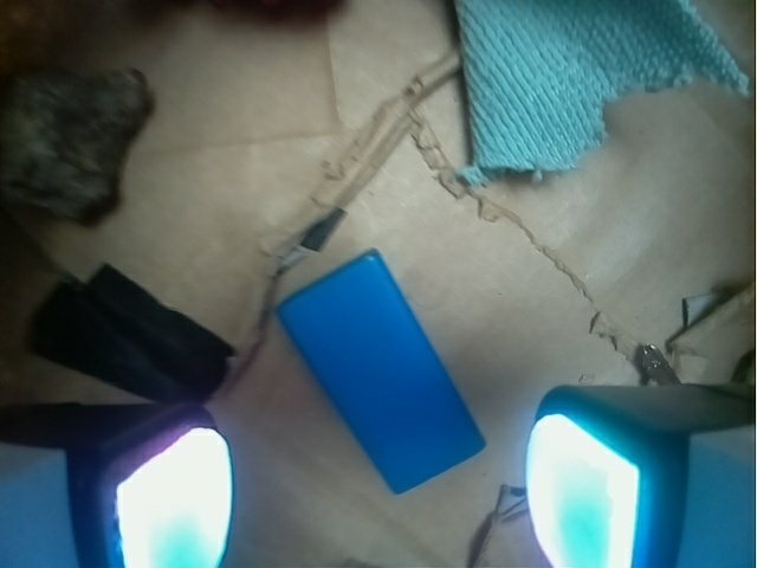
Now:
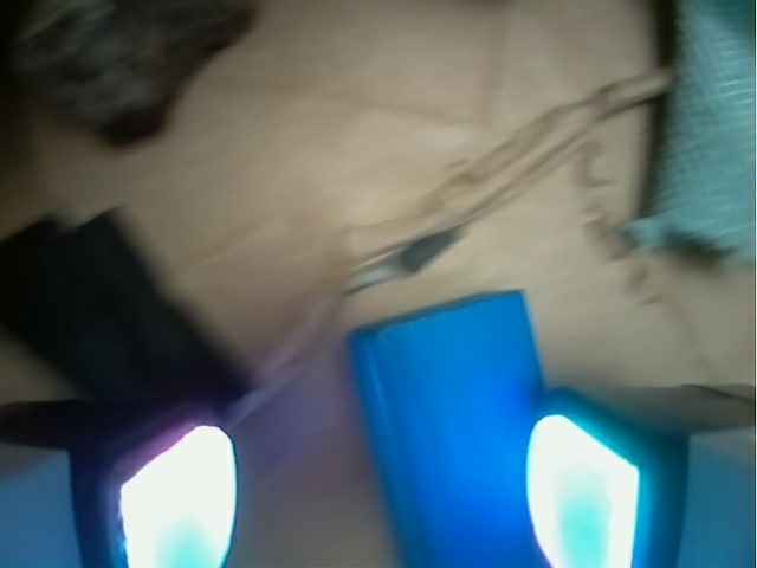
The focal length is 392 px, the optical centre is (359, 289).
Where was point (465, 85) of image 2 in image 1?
[314, 107]
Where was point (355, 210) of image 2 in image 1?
[264, 219]
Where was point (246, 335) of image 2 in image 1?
[218, 325]
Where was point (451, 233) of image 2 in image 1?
[334, 215]
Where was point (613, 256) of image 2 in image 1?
[457, 196]
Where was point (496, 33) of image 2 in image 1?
[326, 59]
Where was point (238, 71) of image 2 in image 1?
[154, 145]
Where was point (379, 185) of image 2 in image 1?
[274, 197]
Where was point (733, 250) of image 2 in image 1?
[530, 170]
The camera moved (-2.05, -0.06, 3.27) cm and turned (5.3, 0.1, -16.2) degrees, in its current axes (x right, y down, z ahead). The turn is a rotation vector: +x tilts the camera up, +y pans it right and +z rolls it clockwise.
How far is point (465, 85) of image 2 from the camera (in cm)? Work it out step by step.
In image 1: (314, 107)
Lens distortion: small
Corrected for the turn = (314, 107) rotated by (-5.3, -0.1, 16.2) degrees = (361, 144)
Shift in x = 361 - 465 = -104 px
Pixels from centre = 361 - 359 = 2 px
Depth = (focal length * move right - pixels from centre * move ahead) / shift = (392 * (-2.05) - 2 * 3.27) / (-104) = (-803.6 - 6.54) / (-104) = -810.14 / (-104) = 7.8 cm
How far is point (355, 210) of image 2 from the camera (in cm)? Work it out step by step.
In image 1: (264, 219)
Lens distortion: small
Corrected for the turn = (264, 219) rotated by (-5.3, -0.1, 16.2) degrees = (283, 232)
Shift in x = 283 - 355 = -72 px
Pixels from centre = 283 - 359 = -76 px
Depth = (focal length * move right - pixels from centre * move ahead) / shift = (392 * (-2.05) - (-76) * 3.27) / (-72) = (-803.6 - (-248.52)) / (-72) = -555.08 / (-72) = 7.7 cm
